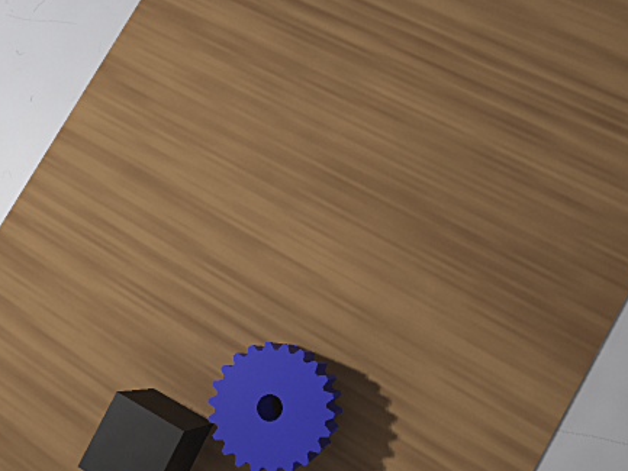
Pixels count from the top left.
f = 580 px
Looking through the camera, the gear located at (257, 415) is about 21.1cm away.
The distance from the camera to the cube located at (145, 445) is 20.7cm.
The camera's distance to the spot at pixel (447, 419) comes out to 21.9cm.
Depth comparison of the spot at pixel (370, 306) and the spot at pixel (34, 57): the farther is the spot at pixel (34, 57).
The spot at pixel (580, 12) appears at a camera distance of 24.4cm.
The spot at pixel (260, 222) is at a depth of 25.0cm.
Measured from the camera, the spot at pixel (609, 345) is 21.5cm away.
